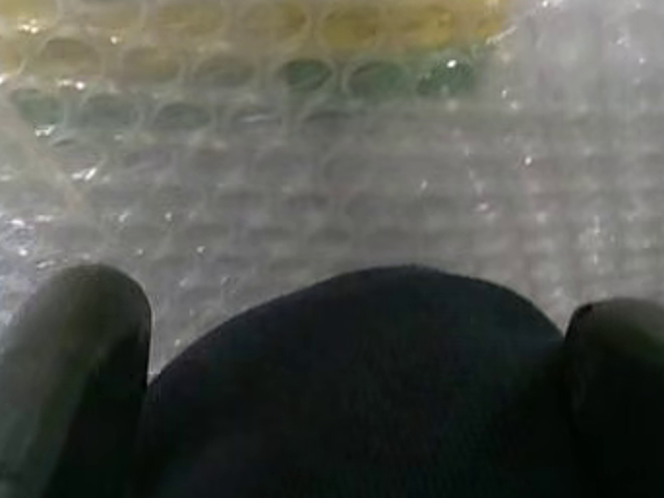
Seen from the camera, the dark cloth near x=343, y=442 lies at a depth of 8.5 cm.
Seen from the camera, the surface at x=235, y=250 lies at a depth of 12.6 cm.
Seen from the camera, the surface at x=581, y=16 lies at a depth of 10.8 cm.
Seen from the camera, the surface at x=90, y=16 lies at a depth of 9.5 cm.
